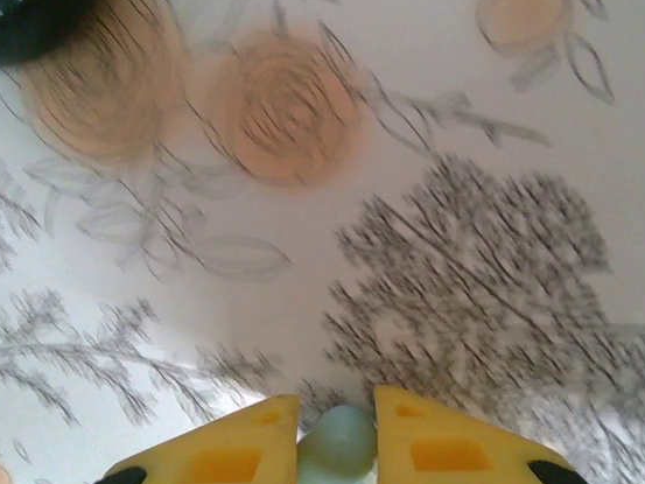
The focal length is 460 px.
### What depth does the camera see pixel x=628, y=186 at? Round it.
It's about 0.07 meters away.

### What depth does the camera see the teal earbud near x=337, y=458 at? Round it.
It's about 0.09 meters away.

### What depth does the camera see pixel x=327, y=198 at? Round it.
It's about 0.09 meters away.

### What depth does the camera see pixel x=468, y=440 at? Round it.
It's about 0.07 meters away.

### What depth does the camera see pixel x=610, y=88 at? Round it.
It's about 0.07 meters away.

